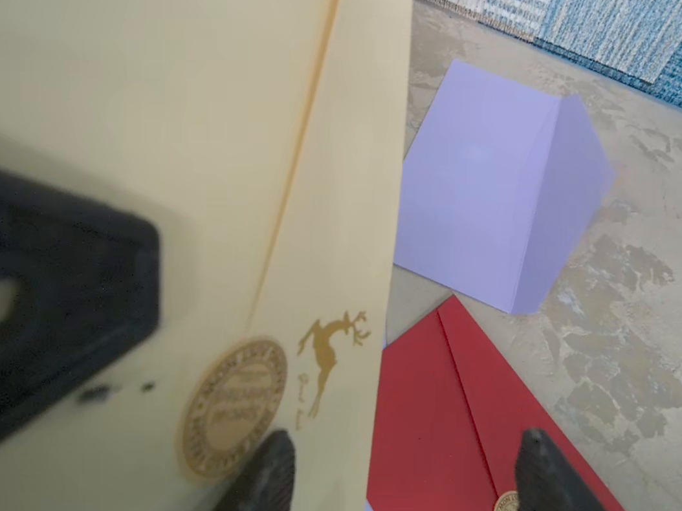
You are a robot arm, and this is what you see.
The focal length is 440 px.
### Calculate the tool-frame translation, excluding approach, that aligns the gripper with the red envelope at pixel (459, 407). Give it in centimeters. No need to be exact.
3 centimeters right, 12 centimeters down

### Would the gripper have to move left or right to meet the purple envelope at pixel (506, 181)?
right

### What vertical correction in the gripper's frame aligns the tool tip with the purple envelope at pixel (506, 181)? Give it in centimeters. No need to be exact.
5 centimeters down

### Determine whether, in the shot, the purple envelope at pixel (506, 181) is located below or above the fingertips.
above

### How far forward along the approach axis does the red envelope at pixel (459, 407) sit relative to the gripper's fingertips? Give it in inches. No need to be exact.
approximately 5 inches

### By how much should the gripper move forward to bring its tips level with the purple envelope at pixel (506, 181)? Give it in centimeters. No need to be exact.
approximately 27 centimeters

